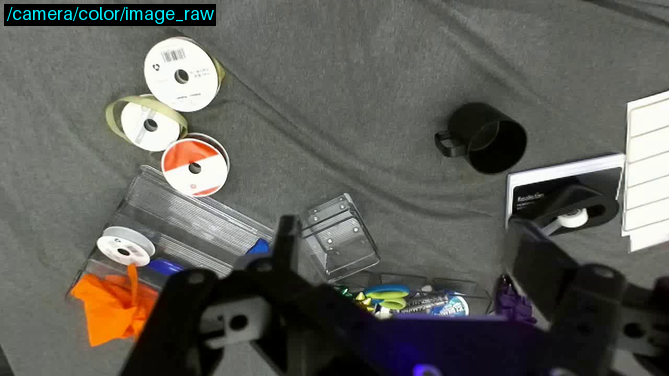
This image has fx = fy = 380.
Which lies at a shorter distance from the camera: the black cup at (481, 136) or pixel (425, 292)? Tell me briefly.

The nearer one is the black cup at (481, 136).

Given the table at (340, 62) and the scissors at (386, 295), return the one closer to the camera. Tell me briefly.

The table is nearer.

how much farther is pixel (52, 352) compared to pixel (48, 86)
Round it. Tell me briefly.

Looks like 26cm.

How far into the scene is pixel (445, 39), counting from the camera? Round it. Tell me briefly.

Close to 56cm.

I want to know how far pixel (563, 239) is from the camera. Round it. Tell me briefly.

Close to 75cm.

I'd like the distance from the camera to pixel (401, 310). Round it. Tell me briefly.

79cm or so.

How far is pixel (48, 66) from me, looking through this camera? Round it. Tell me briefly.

54cm, roughly.

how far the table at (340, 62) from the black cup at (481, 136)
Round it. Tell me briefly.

Estimated: 25cm.

